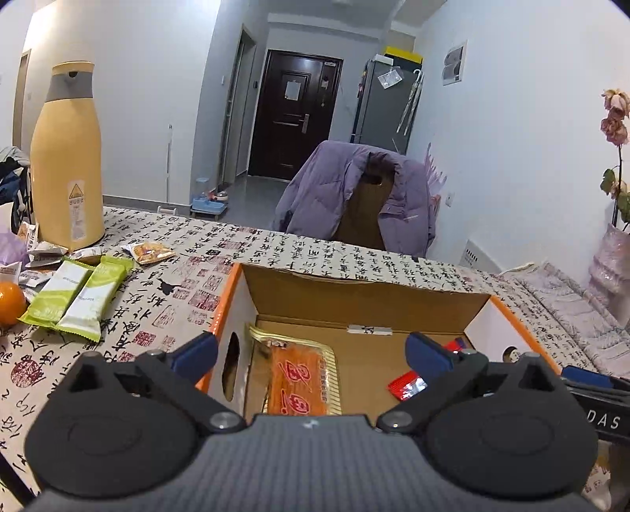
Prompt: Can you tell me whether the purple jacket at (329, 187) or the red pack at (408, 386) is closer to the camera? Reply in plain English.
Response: Going with the red pack.

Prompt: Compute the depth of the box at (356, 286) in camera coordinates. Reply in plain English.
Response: Looks like 12.7 inches.

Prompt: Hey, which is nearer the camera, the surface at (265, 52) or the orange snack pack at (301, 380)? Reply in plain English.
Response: The orange snack pack at (301, 380).

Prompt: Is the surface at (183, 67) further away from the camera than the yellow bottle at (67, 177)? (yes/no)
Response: yes

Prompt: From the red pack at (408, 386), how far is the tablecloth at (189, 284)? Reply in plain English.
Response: It's about 11.6 inches.

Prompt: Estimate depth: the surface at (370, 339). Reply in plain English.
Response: 13.3 inches, roughly.

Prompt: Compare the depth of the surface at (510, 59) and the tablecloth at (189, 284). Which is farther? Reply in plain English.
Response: The surface at (510, 59) is the farther one.

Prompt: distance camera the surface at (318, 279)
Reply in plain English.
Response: Maybe 12.4 inches.

